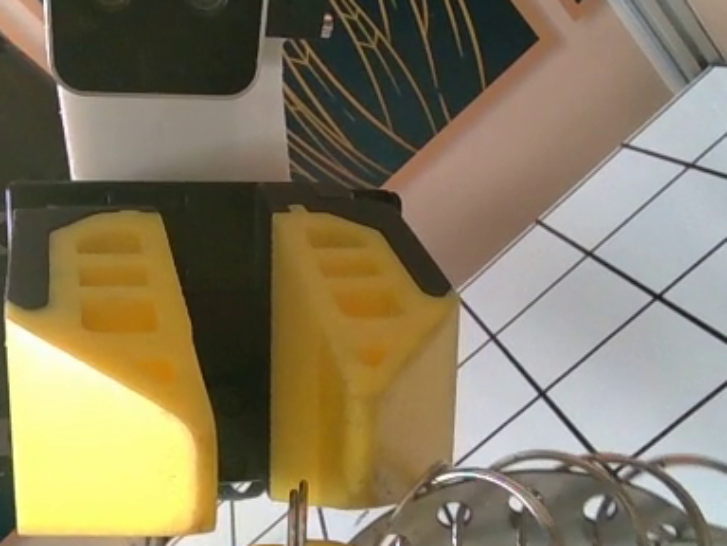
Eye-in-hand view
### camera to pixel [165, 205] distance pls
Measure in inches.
Roughly 6.1 inches.

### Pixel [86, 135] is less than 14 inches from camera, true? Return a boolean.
True

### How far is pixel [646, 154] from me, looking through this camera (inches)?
Roughly 26.5 inches.

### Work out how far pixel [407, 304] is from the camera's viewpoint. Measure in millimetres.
Roughly 119 millimetres.

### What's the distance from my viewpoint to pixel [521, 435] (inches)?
Roughly 20.4 inches.

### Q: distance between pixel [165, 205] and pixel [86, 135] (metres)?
Roughly 0.024 metres.

